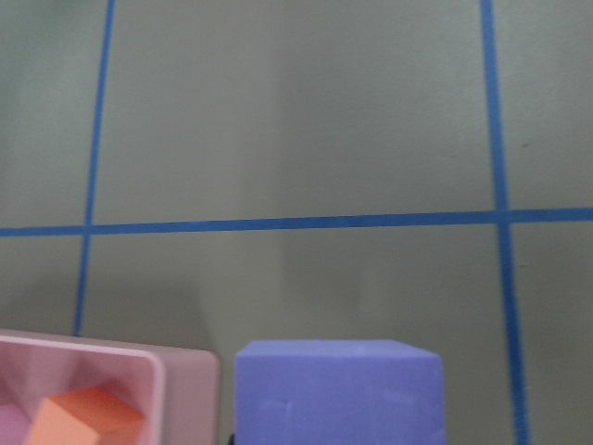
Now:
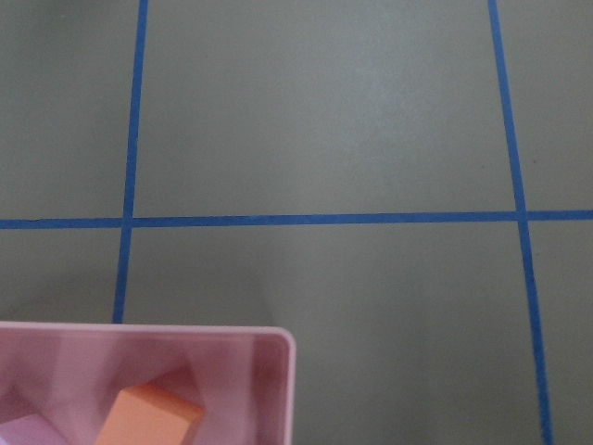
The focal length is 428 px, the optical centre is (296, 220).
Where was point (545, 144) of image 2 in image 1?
out of view
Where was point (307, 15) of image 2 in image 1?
out of view
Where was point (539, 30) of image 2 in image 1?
out of view
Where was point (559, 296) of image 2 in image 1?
out of view
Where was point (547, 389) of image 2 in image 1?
out of view
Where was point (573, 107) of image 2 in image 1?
out of view
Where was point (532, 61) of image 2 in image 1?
out of view
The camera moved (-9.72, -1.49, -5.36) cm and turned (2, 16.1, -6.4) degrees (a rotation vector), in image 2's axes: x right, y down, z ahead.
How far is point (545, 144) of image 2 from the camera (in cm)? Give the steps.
Match in image 1: out of view, so can't triangulate
Depth ~ 45.7 cm
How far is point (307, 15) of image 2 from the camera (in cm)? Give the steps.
Match in image 1: out of view, so can't triangulate
Depth ~ 48.9 cm
